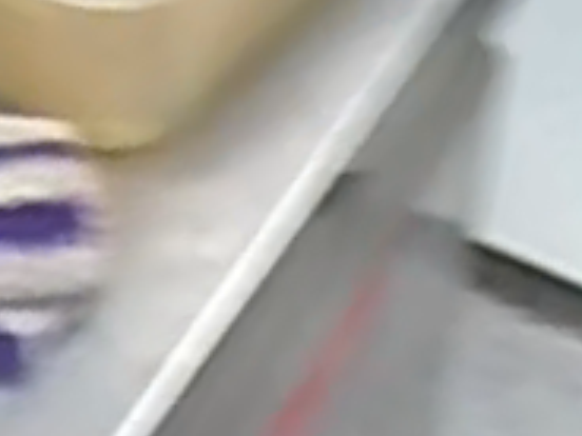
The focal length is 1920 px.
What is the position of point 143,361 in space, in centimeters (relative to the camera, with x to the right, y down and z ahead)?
(-4.9, 4.8, 63.8)

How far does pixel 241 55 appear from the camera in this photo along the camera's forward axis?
0.697m

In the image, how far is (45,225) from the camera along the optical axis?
612 millimetres

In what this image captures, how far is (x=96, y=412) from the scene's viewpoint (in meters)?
0.632

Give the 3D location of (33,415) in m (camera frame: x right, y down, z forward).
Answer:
(-0.086, 0.066, 0.636)

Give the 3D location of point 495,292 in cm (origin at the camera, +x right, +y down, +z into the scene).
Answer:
(16.7, 6.1, 160.4)

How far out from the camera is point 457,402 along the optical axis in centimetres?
154.8

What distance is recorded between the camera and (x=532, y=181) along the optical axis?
6.159ft

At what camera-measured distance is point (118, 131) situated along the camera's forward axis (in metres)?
0.669

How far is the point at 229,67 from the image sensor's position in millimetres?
696

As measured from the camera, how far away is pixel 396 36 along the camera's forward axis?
0.714m

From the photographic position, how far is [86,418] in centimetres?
63.0
